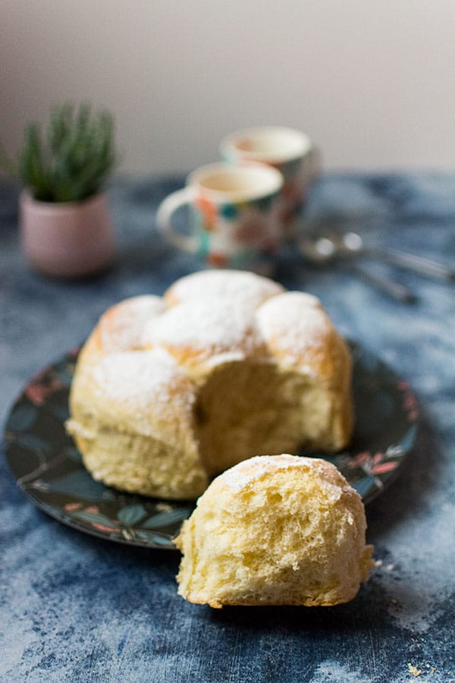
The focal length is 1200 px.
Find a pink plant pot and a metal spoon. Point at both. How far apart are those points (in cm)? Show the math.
Pink plant pot: pixel (67, 236), depth ≈ 106.5 cm
Metal spoon: pixel (332, 253), depth ≈ 110.4 cm
Gap in the image plane ≈ 23.9 cm
Depth gap = 110.4 - 106.5 = 3.9 cm
Total distance = √(gap in the image plane² + depth gap²) = √(23.9² + 3.9²) = 24.2 cm
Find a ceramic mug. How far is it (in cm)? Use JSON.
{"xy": [227, 215], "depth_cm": 103.3}
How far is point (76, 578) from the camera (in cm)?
77.4
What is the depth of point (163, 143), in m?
1.28
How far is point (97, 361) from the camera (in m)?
0.84
